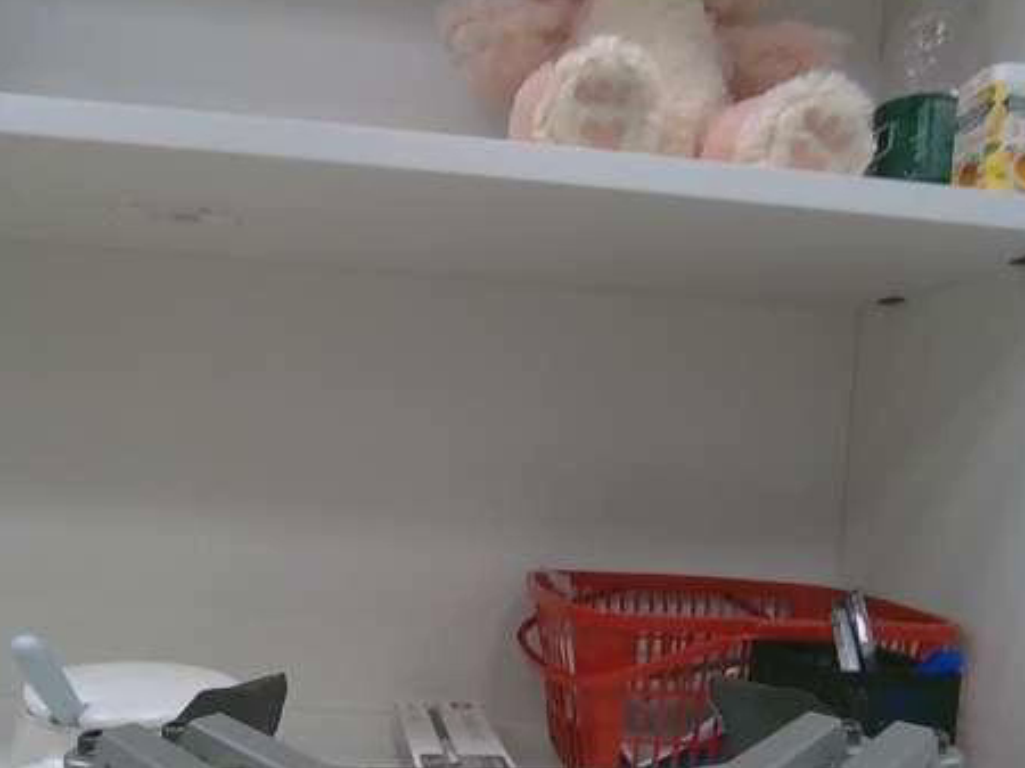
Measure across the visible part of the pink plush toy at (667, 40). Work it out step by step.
True span ≈ 24.3 cm
Edge pixels: (442, 19), (834, 56)
Span in pixels = √((834 − 442)² + (56 − 19)²) = 394 px
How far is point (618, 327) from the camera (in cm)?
66.7
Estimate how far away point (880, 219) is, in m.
0.443
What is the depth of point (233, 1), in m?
0.635
